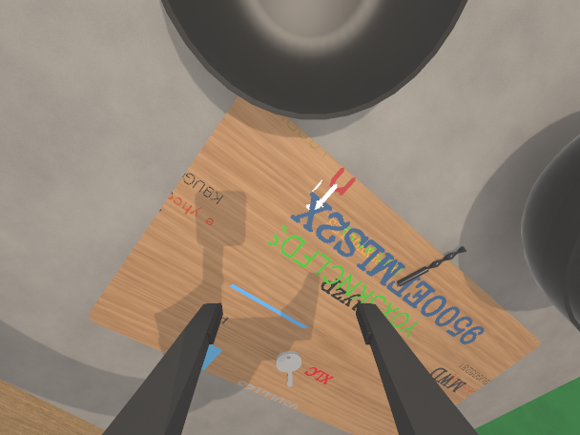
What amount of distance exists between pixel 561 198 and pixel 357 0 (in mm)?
175

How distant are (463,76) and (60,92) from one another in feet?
0.883

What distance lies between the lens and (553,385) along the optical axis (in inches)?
13.28

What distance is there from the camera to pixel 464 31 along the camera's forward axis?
0.556 feet

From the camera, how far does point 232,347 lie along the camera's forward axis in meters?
0.250

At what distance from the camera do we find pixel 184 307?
8.88 inches

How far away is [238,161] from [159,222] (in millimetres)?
79

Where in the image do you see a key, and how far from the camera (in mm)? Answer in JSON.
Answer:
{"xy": [288, 363], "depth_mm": 262}

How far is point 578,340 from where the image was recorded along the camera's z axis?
1.005ft

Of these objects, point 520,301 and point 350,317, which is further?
point 520,301

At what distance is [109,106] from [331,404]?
36.6 centimetres

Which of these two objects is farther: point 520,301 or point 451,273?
point 520,301

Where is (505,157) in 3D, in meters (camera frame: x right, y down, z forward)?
(0.173, -0.048, 0.207)

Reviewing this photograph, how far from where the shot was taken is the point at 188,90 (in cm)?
16.4

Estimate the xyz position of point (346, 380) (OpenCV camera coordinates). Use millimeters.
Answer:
(63, 183, 286)

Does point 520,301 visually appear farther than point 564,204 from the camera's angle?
Yes

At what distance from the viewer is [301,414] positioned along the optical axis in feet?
1.004

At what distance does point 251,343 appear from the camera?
251 mm
